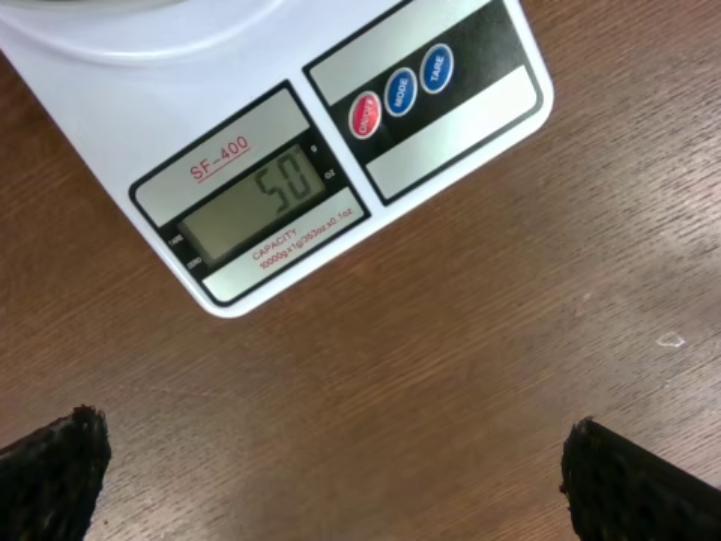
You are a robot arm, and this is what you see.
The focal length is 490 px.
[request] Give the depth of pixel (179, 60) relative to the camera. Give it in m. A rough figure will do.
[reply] 0.15 m
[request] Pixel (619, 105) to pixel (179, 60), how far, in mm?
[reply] 166 mm
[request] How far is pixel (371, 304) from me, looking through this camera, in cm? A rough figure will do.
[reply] 21 cm
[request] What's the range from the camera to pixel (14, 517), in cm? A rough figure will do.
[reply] 7 cm
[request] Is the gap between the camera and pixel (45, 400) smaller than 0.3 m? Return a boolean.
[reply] True
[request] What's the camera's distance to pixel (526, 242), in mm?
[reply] 206 mm
